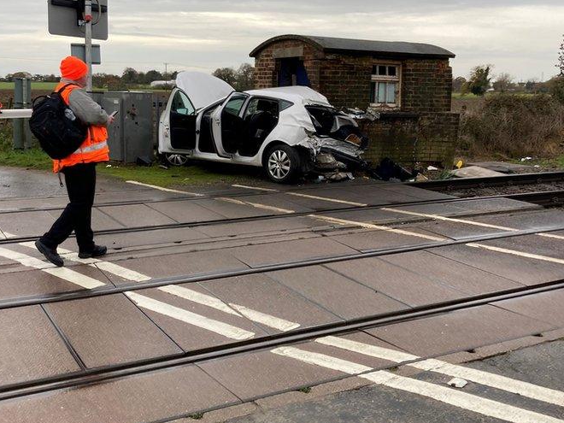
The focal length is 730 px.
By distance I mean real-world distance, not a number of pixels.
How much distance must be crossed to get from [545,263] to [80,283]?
4.86 meters

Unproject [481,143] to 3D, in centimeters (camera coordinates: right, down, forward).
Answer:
(591, -203, 2160)

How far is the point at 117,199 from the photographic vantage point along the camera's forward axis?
10.8 m

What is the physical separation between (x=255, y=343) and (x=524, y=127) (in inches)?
737

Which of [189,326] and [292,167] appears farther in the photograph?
[292,167]

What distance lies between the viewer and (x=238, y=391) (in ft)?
15.1

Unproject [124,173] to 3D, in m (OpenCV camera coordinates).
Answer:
(-2.93, -0.70, 13.44)

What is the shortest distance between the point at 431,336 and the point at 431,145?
11408mm

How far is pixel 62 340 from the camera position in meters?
5.21

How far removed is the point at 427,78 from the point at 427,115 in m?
1.28

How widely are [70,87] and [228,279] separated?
7.90ft

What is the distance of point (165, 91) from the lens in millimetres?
16452

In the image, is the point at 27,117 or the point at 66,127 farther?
the point at 27,117

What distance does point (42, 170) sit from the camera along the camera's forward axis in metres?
13.5

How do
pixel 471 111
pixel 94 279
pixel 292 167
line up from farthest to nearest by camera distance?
pixel 471 111 → pixel 292 167 → pixel 94 279

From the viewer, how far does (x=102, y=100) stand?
14783 mm

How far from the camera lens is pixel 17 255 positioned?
742cm

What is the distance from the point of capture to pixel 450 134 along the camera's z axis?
1668cm

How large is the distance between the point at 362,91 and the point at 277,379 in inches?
482

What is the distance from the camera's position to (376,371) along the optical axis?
16.3 feet

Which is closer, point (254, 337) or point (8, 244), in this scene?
point (254, 337)

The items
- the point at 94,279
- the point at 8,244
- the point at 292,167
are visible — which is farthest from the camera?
the point at 292,167

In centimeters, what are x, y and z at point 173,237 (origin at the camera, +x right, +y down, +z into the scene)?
(-127, 30, 845)
